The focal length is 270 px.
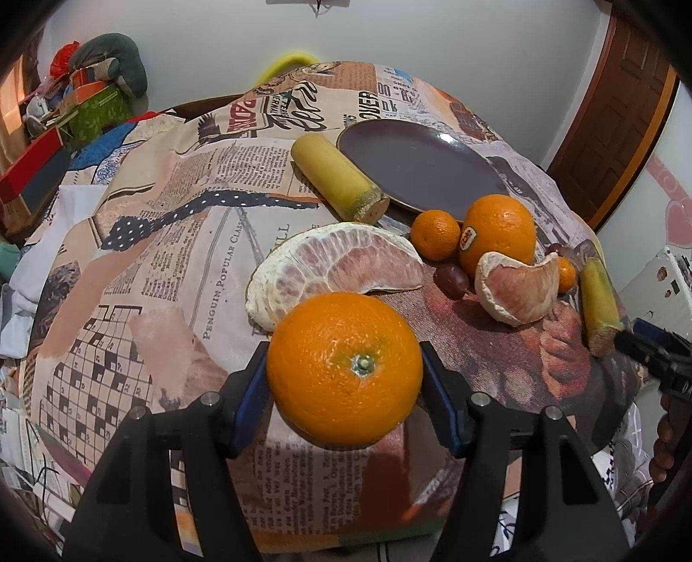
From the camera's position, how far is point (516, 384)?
126 mm

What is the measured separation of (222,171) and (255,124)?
0.126m

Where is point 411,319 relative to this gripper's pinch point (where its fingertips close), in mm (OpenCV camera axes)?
(37, -11, 20)

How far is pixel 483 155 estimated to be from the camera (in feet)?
1.058

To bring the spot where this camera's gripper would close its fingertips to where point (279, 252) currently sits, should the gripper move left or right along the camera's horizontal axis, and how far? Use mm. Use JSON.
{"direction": "left", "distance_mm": 37}

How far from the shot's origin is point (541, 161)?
1768 mm

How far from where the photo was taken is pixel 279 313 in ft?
0.423

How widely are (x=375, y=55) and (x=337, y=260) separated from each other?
1531 millimetres

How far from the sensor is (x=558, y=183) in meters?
1.635

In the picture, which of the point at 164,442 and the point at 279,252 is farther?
the point at 279,252

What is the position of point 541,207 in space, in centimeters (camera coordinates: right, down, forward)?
(26.2, -9.7, 28.0)

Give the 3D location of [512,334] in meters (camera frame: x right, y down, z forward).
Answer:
(0.112, 0.038, 0.152)

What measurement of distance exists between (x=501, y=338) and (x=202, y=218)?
0.219 m

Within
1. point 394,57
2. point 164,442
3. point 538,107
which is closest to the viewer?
point 164,442

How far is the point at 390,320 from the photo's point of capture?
98 millimetres

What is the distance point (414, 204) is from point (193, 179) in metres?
0.208

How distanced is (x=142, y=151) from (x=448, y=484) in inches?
17.42

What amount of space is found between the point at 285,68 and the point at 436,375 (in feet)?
5.031

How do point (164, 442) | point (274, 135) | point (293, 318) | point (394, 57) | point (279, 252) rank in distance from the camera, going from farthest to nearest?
point (394, 57)
point (274, 135)
point (279, 252)
point (293, 318)
point (164, 442)

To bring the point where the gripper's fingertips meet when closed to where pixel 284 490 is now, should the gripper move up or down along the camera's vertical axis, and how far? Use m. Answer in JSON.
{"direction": "down", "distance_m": 0.059}

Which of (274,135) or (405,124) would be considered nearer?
(274,135)

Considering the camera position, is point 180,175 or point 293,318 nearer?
point 293,318

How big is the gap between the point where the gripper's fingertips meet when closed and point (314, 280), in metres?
0.039

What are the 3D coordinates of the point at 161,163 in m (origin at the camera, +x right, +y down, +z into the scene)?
(-0.226, -0.141, 0.243)

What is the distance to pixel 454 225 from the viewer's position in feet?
0.569

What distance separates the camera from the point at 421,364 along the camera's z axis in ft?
0.314

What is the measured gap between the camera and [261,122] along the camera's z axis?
286mm
